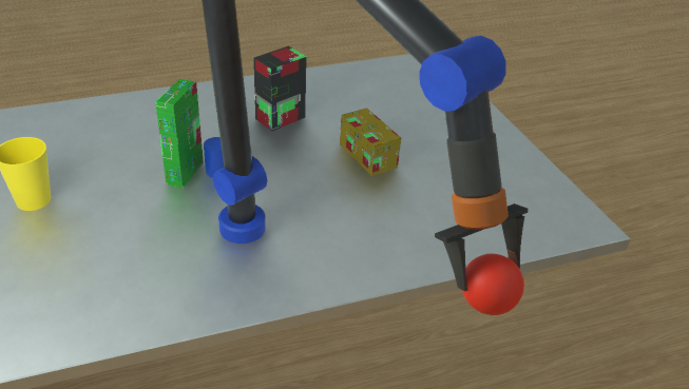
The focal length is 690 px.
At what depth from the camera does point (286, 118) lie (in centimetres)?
152.1

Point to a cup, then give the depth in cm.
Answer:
(25,175), 120.2 cm

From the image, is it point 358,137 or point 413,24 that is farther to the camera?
point 358,137

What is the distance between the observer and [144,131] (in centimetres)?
148.7

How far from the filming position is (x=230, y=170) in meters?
1.15

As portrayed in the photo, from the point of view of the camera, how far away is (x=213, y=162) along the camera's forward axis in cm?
134.5

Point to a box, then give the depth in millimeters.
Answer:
[280,88], 1460 millimeters

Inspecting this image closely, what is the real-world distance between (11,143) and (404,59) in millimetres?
991

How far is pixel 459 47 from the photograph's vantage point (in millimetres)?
732

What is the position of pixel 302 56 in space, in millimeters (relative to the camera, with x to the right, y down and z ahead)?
(-90, -295, 1464)

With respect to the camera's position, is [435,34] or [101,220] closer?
[435,34]

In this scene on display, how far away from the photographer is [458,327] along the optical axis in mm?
2082

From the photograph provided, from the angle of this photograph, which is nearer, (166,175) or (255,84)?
(166,175)

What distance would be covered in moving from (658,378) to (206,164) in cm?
141.4

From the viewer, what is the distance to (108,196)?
4.284 ft

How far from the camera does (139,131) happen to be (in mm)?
1486

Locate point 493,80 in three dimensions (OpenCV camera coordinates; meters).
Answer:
(0.158, -0.121, 0.743)

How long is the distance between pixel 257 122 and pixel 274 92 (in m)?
0.11

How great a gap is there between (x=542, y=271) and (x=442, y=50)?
5.546 feet
